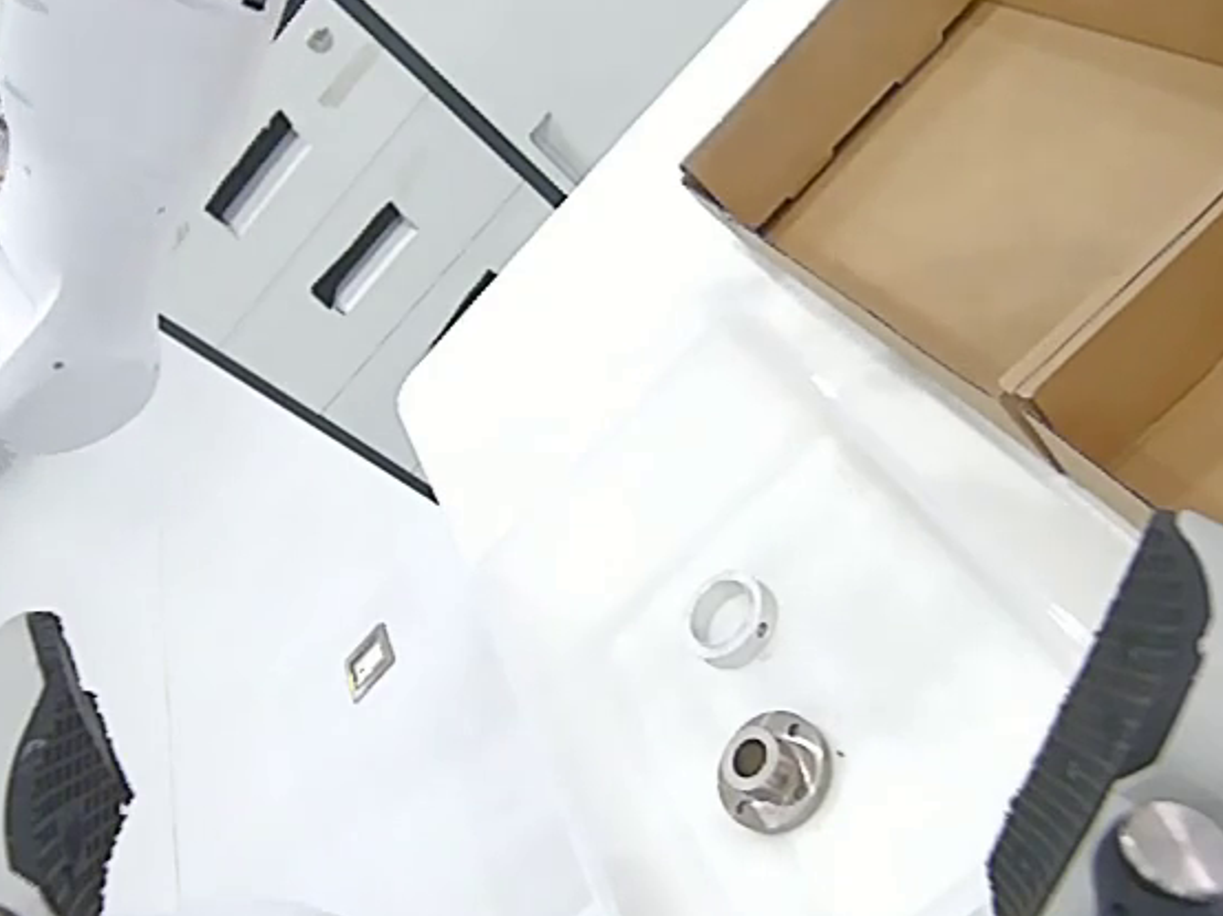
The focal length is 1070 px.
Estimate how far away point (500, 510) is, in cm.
75.1
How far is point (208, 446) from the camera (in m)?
3.320
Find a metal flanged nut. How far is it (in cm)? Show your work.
Pixel: (778, 760)
Opposite edges: (746, 827), (801, 716)
Size in pixels = √((801 - 746)² + (827 - 716)²) = 124 px
True size ≈ 5.5 cm
Depth = focal length × true size / size in pixels = 1070 × 5.5 / 124 = 47.5 cm
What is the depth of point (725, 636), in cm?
53.7
